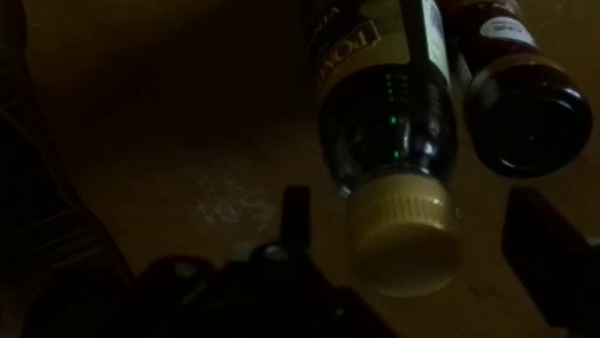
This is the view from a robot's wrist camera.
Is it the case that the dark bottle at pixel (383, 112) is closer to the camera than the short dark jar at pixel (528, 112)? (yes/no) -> Yes
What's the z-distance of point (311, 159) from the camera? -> About 403mm
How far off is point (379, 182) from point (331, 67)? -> About 70mm
